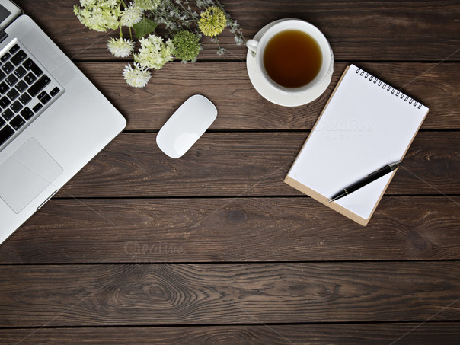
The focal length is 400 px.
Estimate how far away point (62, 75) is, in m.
0.637
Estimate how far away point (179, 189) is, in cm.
67.8
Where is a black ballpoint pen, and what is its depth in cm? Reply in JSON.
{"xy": [365, 180], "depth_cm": 65.8}
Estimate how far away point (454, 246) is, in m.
0.688
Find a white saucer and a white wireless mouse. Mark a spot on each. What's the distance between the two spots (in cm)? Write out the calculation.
White saucer: at (276, 93), depth ≈ 64.6 cm
White wireless mouse: at (186, 126), depth ≈ 64.5 cm
Gap in the image plane ≈ 15.3 cm
Depth gap = 64.6 − 64.5 = 0.1 cm
Total distance = √(gap in the image plane² + depth gap²) = √(15.3² + 0.1²) = 15.3 cm
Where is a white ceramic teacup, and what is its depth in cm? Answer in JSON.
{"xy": [304, 29], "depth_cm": 61.1}
